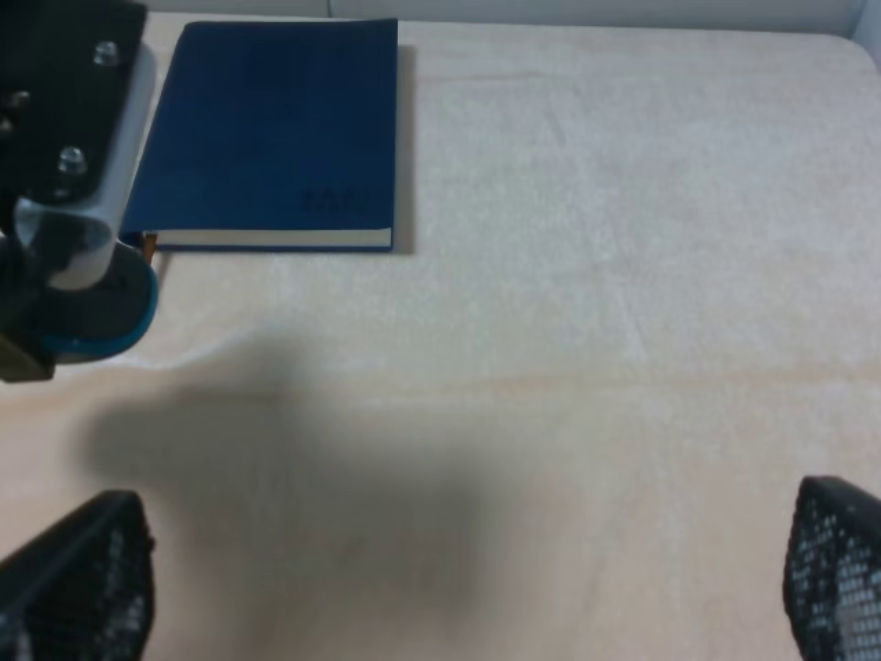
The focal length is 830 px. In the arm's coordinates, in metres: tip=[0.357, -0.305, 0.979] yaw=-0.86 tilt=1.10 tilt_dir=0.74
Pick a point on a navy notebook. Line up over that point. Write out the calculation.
Navy notebook: pixel (270, 148)
Where the gripper would land: below the image
Offset right in the image ≈ -0.119 m
Offset up in the image ≈ 0.374 m
Image right, in the arm's axes = (cos(yaw), sin(yaw)) = (cos(-0.86), sin(-0.86)) = (0.652, -0.758)
Image up, in the arm's axes = (-sin(yaw), cos(yaw)) = (0.758, 0.652)
Move = offset right × image right + offset up × image up = -0.119 × (0.652, -0.758) + 0.374 × (0.758, 0.652) = (0.206, 0.334) m
Goal = tip + move = (0.357, -0.305) + (0.206, 0.334) = (0.563, 0.029) m
Distance to move = √(0.206² + 0.334²) = 0.392 m
Lined up already (within 0.02 m)? 0.392 ≥ 0.02, so no
